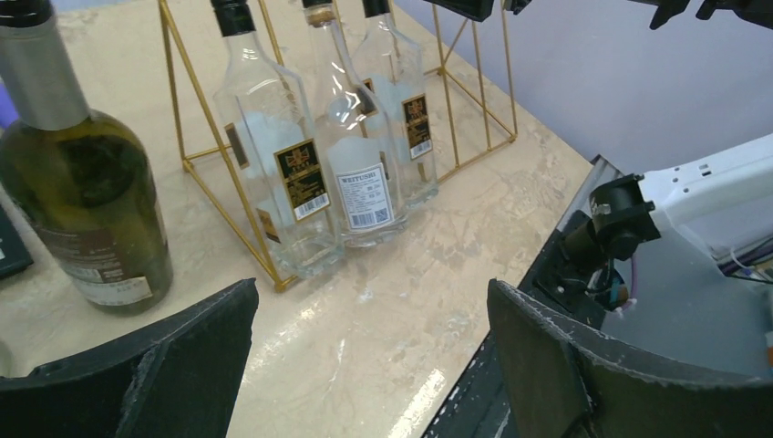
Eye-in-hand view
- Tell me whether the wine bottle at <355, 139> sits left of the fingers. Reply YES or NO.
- YES
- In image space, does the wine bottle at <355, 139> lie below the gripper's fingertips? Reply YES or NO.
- NO
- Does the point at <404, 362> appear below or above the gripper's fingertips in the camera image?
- below
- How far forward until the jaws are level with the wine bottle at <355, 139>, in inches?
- 9.6in
